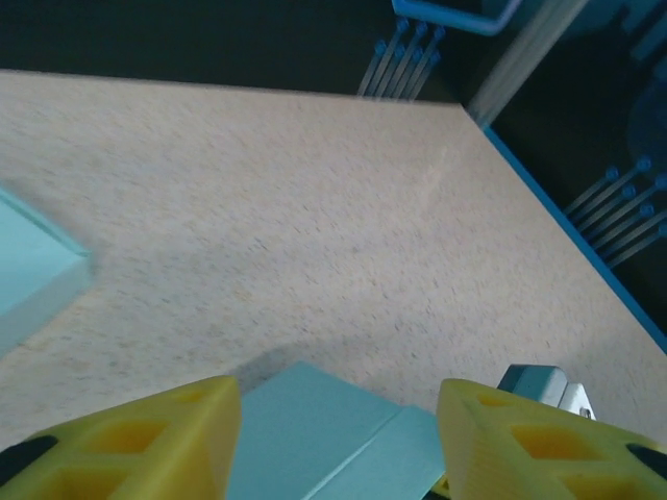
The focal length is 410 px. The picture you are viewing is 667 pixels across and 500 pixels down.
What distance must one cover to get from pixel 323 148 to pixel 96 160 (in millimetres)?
268

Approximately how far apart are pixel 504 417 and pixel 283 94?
58.3 centimetres

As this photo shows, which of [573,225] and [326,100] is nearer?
[326,100]

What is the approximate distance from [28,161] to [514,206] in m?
0.621

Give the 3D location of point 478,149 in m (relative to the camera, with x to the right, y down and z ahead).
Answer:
(0.253, -0.174, 0.703)

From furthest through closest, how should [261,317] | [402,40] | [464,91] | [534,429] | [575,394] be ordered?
[464,91], [402,40], [261,317], [575,394], [534,429]

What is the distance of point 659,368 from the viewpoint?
52.3cm

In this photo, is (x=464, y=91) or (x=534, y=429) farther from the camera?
(x=464, y=91)

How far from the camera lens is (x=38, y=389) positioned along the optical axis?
270mm

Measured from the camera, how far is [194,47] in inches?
19.10

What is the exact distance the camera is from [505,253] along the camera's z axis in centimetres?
55.1

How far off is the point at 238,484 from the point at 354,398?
3.26 inches

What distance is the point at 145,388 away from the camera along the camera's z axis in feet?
0.966

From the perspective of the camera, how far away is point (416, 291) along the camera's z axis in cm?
44.9

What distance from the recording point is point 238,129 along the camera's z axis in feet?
1.648

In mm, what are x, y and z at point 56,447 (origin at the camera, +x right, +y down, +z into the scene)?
(-42, 30, 62)

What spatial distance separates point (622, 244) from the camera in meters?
0.622

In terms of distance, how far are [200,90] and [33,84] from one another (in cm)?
17.8

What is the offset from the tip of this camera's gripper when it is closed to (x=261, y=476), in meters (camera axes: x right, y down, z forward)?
(-0.039, 0.085, 0.118)

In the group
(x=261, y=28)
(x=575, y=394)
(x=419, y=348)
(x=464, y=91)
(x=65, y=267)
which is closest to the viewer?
(x=575, y=394)

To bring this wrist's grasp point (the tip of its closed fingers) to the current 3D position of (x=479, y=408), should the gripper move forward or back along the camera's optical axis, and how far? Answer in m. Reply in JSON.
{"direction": "back", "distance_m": 0.019}

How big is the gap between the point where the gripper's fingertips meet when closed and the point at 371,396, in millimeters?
169

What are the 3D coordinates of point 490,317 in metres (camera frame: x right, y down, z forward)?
(0.181, 0.078, 0.467)

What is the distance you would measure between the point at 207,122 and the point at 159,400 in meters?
0.469

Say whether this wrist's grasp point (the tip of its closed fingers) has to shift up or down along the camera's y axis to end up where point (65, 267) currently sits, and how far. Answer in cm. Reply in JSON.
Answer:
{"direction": "up", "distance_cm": 2.2}

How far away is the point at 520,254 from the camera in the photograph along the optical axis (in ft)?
1.843

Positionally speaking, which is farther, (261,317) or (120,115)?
(120,115)
